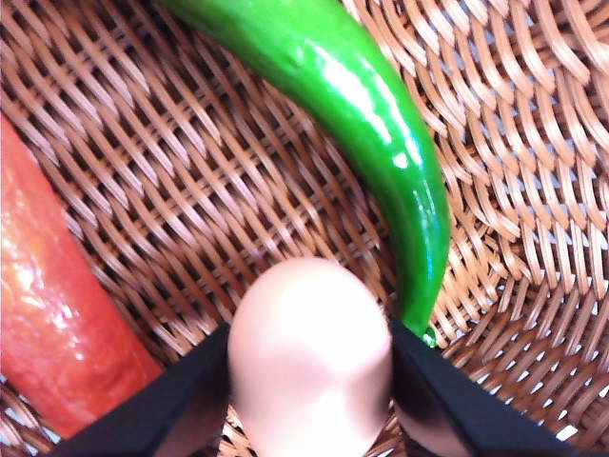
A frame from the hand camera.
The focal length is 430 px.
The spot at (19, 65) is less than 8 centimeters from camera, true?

No

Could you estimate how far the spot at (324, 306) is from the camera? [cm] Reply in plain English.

From the viewpoint of this photo, the spot at (324, 306) is 9.6 centimeters away.

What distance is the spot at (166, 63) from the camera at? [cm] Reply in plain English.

Relative to the camera, the spot at (166, 63) sits at a depth of 12.1 centimeters.

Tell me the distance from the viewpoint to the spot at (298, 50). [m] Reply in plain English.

Measured from the camera, the spot at (298, 50) is 0.096 meters away.

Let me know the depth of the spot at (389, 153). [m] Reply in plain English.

In this image, the depth of the spot at (389, 153) is roughly 0.109 meters.

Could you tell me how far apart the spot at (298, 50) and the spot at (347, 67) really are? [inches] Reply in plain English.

Going straight from the spot at (298, 50) to the spot at (347, 67) covers 0.5 inches.

